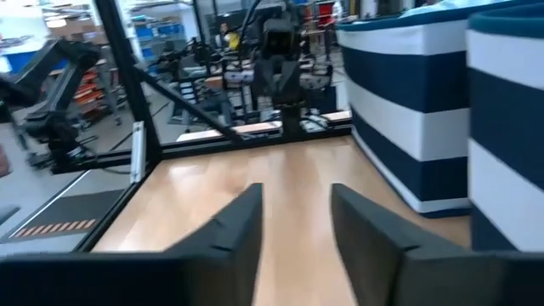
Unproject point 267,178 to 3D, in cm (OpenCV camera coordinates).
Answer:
(-0.8, 5.7, 57.2)

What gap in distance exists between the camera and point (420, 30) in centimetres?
27.8

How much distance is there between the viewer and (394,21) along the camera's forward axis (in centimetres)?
32.0

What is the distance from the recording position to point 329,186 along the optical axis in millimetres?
509

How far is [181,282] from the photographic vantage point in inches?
1.35

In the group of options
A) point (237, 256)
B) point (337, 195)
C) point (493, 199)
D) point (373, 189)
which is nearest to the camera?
point (237, 256)

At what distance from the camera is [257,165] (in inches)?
25.20

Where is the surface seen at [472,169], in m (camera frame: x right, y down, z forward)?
(0.192, 0.018, 0.263)

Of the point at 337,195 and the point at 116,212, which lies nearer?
the point at 337,195

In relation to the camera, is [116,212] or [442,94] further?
[116,212]

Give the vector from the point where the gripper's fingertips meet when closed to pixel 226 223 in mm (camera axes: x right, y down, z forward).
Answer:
(-22, 0, -38)

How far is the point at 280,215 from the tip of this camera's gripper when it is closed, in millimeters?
355

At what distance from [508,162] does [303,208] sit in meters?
0.292

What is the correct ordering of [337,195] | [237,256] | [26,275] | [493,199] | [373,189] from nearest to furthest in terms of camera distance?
[26,275] → [237,256] → [337,195] → [493,199] → [373,189]

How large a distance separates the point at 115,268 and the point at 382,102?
0.434 metres

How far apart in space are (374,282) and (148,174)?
2.286ft

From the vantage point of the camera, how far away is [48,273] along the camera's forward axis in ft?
0.111

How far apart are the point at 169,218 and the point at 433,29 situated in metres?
0.469

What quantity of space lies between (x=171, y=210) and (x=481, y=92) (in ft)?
1.593

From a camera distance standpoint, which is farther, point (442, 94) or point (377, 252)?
point (442, 94)

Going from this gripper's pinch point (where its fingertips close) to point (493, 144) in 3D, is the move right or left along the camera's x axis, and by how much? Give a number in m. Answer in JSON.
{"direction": "right", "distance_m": 0.173}

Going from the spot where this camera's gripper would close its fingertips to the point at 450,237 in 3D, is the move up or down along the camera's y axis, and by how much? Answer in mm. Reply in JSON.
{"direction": "down", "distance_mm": 91}

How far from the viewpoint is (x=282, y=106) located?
2.200 ft

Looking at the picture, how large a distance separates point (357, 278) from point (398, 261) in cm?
2.6

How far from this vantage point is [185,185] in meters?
0.595

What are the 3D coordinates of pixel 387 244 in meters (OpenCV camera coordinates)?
(0.027, 0.022, 0.065)

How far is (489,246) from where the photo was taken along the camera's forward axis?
263 mm
